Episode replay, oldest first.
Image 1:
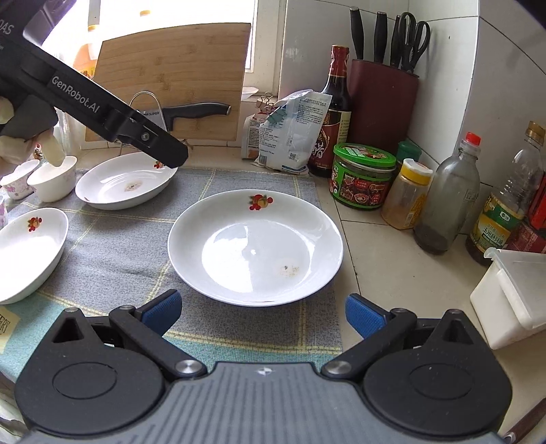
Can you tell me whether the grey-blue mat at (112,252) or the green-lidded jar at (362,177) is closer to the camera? grey-blue mat
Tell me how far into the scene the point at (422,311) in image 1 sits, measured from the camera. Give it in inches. 9.0
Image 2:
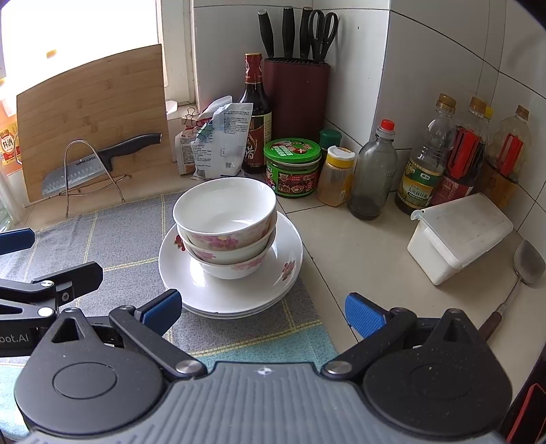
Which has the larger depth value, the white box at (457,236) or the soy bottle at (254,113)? soy bottle
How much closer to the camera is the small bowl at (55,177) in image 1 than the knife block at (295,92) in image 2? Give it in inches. 4.6
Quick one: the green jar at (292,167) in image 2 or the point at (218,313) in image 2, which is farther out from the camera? green jar at (292,167) in image 2
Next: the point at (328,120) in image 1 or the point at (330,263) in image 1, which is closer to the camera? point at (330,263) in image 1
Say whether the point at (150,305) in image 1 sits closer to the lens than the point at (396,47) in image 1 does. Yes.
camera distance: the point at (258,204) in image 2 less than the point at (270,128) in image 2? Yes.
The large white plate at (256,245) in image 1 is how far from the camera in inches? 11.4
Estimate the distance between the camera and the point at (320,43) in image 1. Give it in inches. 15.4
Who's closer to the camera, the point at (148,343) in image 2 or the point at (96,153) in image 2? point at (148,343) in image 2
